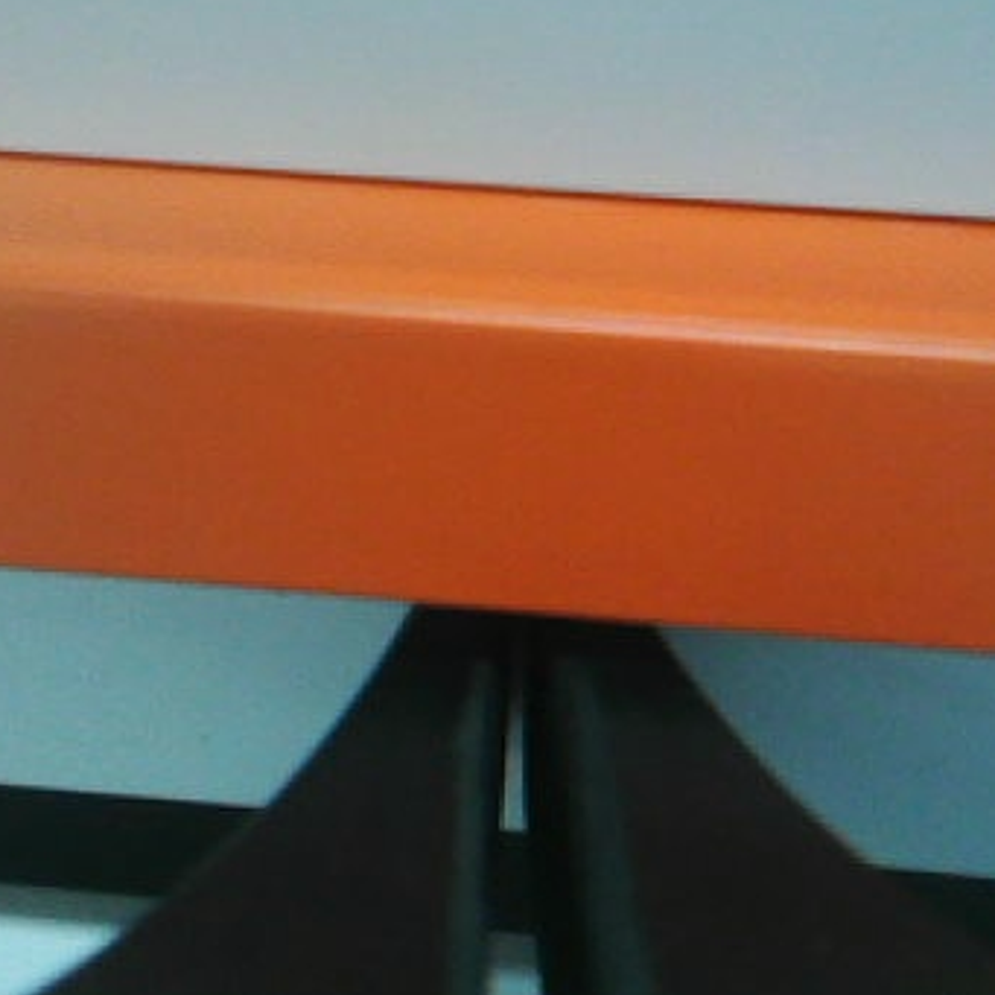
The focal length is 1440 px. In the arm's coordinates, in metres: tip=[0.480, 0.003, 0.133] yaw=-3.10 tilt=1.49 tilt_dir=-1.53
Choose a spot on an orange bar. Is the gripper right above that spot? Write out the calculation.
Orange bar: at (876, 427)
Where the gripper would land: (526, 653)
Gap right in the picture ~ 0.019 m
Gap up in the picture ~ -0.022 m, after correcting for the viewing angle (in raw pixels, the point is above the landing spot)
Picture right, in the arm's axes = (cos(yaw), sin(yaw)) = (cos(-3.10), sin(-3.10)) = (-0.999, -0.042)
Picture up, in the arm's axes = (-sin(yaw), cos(yaw)) = (0.042, -0.999)
Move = gap right * picture right + gap up * picture up = 0.019 * (-0.999, -0.042) + (-0.022) * (0.042, -0.999) = (-0.020, 0.021) m
New position = tip + move = (0.480, 0.003) + (-0.020, 0.021) = (0.460, 0.024) m
Length of the move = sqrt((-0.020)**2 + 0.021**2) = 0.029 m
Lined up (within 0.02 m)? 0.029 >= 0.02, so no
